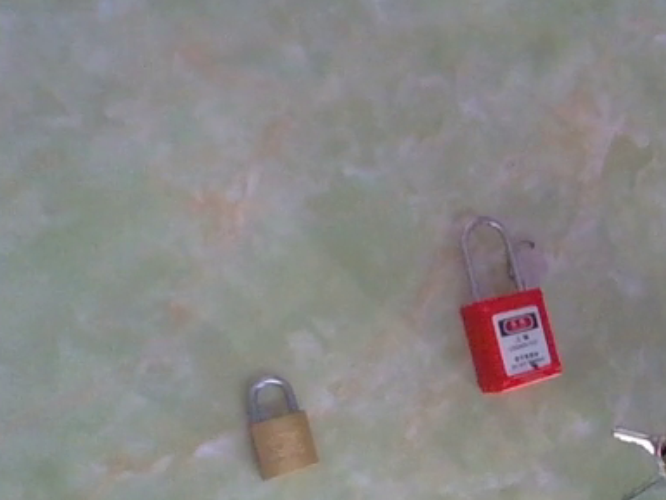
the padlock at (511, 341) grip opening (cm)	4
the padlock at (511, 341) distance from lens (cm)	33
